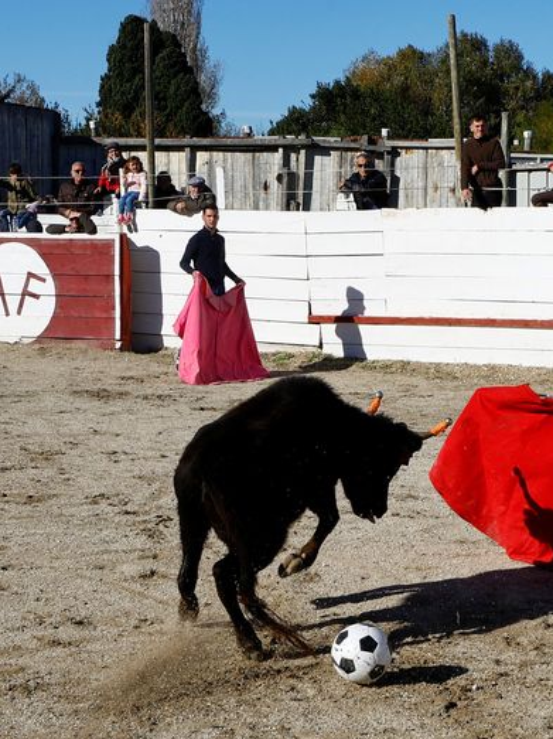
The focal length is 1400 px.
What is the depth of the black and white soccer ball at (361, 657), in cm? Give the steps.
Edge pixels: (361, 622), (361, 685)
Physical span ≈ 25.0 cm
Apparent span = 685 − 622 = 63 px
Distance = focal length × physical span ÷ apparent span = 1400 × 25.0 ÷ 63 = 555.6 cm
